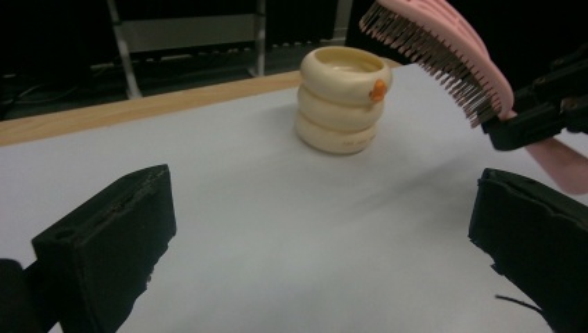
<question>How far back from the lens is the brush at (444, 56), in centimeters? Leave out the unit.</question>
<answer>20.0</answer>
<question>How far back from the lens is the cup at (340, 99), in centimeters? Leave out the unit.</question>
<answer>31.1</answer>
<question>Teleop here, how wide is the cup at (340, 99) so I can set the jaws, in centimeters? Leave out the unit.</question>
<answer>9.6</answer>
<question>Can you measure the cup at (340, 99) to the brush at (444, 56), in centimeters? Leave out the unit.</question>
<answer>12.3</answer>
